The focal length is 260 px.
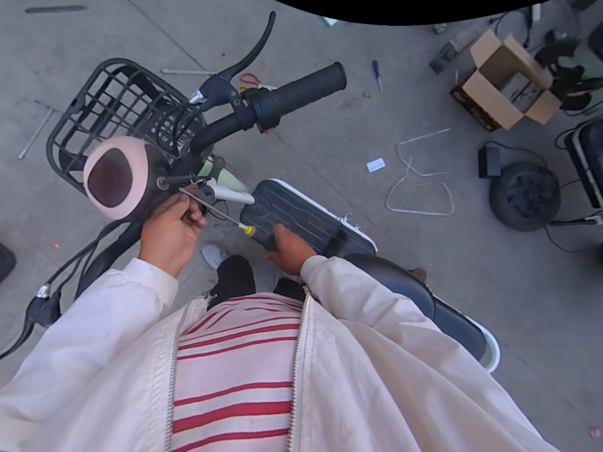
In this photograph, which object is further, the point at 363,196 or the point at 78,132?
the point at 363,196

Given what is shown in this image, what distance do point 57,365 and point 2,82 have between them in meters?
1.916

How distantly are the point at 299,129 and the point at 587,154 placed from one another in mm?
1427

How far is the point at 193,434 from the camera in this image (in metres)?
0.164

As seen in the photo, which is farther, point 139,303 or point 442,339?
point 139,303

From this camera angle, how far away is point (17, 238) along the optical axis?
1263mm

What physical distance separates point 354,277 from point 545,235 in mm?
1712

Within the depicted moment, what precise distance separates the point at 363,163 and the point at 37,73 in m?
1.787

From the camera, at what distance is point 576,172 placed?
1.326 m

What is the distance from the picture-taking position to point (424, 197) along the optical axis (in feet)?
4.678

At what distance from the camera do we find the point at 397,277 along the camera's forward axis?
680mm

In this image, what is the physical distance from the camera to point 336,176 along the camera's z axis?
1395 mm

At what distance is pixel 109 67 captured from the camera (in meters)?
0.582

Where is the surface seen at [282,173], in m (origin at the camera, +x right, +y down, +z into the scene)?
(-0.098, -0.277, 1.355)

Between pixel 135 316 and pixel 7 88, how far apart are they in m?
1.874

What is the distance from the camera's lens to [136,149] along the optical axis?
0.361 m

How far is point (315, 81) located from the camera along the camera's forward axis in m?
0.332

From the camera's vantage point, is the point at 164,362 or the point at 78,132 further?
the point at 78,132

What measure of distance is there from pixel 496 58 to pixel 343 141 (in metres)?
0.858

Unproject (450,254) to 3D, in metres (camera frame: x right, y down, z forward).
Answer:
(0.842, 0.162, 1.454)

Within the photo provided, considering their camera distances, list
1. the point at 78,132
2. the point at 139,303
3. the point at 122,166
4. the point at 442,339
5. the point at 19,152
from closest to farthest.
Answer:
the point at 442,339, the point at 139,303, the point at 122,166, the point at 78,132, the point at 19,152

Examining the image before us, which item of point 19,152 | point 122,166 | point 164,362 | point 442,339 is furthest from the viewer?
point 19,152

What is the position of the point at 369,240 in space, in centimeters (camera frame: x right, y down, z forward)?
(28.4, 6.1, 108.0)
